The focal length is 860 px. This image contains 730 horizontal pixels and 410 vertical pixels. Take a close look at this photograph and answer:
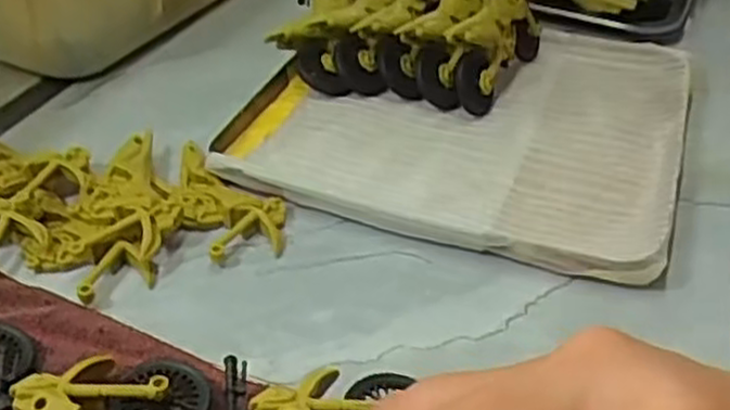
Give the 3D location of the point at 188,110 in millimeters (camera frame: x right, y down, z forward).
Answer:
(-105, -56, 510)

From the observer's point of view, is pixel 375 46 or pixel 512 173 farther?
pixel 375 46

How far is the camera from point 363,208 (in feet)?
1.396

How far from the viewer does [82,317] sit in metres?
0.364

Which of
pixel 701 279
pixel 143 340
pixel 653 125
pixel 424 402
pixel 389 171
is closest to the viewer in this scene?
pixel 424 402

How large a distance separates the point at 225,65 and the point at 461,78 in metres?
0.153

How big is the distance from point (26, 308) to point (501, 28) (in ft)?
1.049

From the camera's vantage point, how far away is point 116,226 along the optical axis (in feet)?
1.283

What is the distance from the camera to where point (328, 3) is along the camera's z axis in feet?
1.839

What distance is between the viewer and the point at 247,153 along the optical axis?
472 millimetres

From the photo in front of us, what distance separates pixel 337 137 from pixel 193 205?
0.328 ft

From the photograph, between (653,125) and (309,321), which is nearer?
(309,321)

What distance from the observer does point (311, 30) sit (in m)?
0.518

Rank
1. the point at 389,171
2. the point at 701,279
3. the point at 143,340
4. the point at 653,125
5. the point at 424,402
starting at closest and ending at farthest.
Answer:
the point at 424,402, the point at 143,340, the point at 701,279, the point at 389,171, the point at 653,125

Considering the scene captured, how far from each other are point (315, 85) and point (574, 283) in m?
0.208

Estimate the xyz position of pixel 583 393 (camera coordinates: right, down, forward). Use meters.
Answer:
(0.043, 0.037, 0.167)

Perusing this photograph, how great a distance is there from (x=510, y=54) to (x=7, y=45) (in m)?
0.304

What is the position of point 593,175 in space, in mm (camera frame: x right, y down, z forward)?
(128, -17, 477)

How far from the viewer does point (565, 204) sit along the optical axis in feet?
1.489

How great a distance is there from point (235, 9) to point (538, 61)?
216mm

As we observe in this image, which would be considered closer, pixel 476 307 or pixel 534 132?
pixel 476 307

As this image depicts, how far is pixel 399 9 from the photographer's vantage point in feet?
1.753

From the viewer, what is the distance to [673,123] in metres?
0.514
